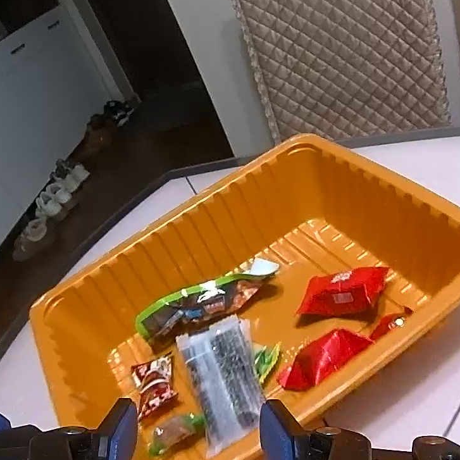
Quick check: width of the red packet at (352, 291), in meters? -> about 0.029 m
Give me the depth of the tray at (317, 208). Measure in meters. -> about 0.393 m
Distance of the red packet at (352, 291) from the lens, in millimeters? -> about 297 mm
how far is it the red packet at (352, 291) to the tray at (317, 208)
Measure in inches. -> about 4.7 in
